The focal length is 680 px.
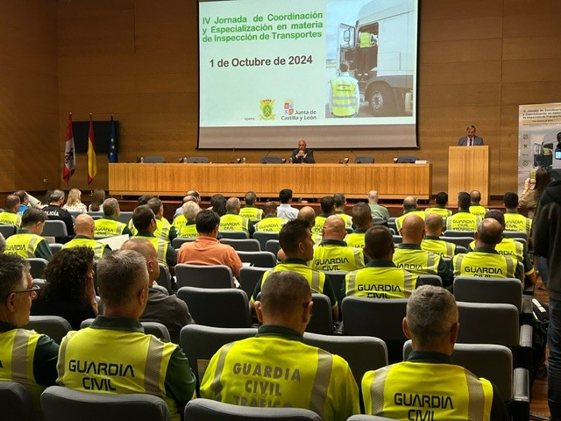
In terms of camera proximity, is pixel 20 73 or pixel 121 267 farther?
pixel 20 73

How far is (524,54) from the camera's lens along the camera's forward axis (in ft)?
46.3

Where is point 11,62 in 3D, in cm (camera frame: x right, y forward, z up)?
(-623, 1583, 342)

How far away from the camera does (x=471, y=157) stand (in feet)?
41.6

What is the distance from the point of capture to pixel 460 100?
14523 mm

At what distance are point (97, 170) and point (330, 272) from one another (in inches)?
525

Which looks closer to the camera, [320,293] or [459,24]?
[320,293]

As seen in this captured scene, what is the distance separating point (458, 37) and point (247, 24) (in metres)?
4.65

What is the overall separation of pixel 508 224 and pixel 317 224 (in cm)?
238

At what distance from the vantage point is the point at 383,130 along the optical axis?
14703 millimetres

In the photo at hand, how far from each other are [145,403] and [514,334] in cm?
232

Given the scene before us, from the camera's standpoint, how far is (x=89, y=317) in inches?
136

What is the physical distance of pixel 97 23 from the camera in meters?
17.2

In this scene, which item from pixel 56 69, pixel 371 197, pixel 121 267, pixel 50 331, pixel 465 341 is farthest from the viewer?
pixel 56 69

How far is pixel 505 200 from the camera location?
8531 mm

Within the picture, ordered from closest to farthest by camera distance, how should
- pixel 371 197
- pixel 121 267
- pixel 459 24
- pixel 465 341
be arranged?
pixel 121 267 → pixel 465 341 → pixel 371 197 → pixel 459 24

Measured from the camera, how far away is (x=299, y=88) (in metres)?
15.2

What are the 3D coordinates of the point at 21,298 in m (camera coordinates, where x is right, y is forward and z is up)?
(-1.02, 2.69, -0.35)

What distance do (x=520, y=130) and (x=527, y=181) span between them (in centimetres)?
267

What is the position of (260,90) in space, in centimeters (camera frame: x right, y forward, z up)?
(-45, 1545, 271)

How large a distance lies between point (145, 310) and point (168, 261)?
2.58 m

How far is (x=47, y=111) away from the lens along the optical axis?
1711 cm

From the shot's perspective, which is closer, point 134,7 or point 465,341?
point 465,341
